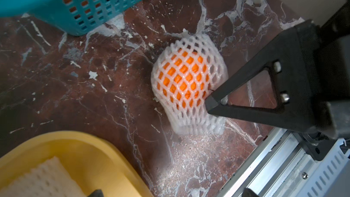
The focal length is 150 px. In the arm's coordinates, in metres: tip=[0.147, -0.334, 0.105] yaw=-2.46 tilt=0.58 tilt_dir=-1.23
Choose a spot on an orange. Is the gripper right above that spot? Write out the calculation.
Orange: pixel (183, 77)
Going straight down, the gripper lands at: (156, 162)
Error right in the image ≈ 0.021 m
Error up in the image ≈ 0.087 m
Image right, in the arm's axes = (cos(yaw), sin(yaw)) = (cos(-2.46), sin(-2.46)) = (-0.777, -0.630)
Image up, in the arm's axes = (-sin(yaw), cos(yaw)) = (0.630, -0.777)
Move = error right × image right + error up × image up = 0.021 × (-0.777, -0.630) + 0.087 × (0.630, -0.777) = (0.038, -0.081) m
Goal = tip + move = (0.147, -0.334) + (0.038, -0.081) = (0.185, -0.415) m
Length of the move = √(0.038² + (-0.081)²) = 0.089 m
Lined up (within 0.02 m)? 0.089 ≥ 0.02, so no
